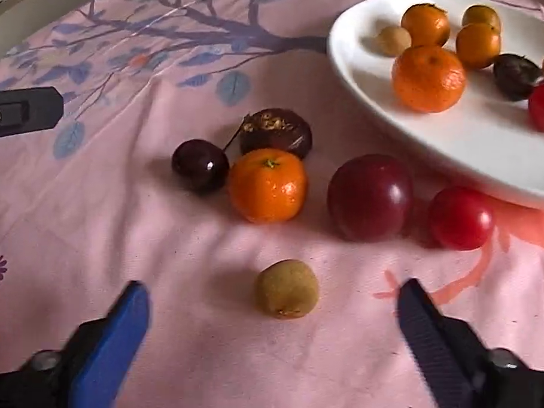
### Estimate where the larger dark red plum is relative to the camera in 3D, returning x, y, z in centimeters with axes x forward, y left, z up.
(14.8, -4.0, -0.2)

